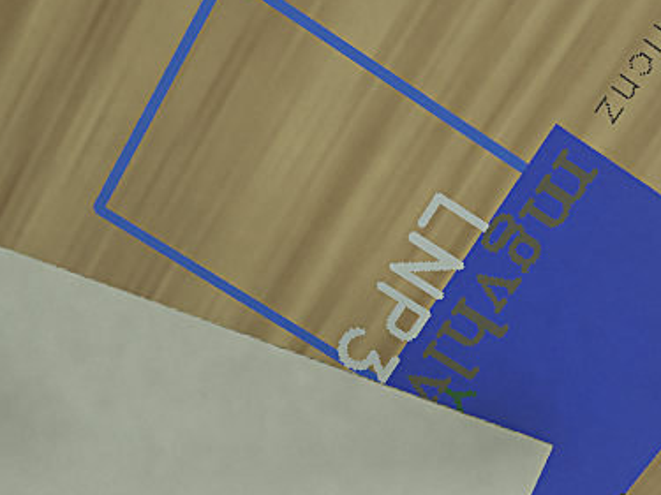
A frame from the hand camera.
Distance from camera to point (0, 266): does it exceed 29 cm? Reply YES or NO.
Answer: NO.
What is the distance between the camera and point (131, 265) in centimeters?
Answer: 19.3 cm.
Checking: how far is point (258, 23) from point (0, 266) in centimeters?
Answer: 7.8 cm.
What depth does the camera see point (360, 339) at in centimeters?
Answer: 18.9 cm.
the depth at point (215, 275) in centimeters?
Answer: 19.1 cm.
Depth estimate for point (513, 229), please. (Unit: centimeters)
Answer: 18.0 cm.
Can you tell if point (122, 171) is more than 39 cm away from the camera? Reply YES or NO.
Answer: NO.
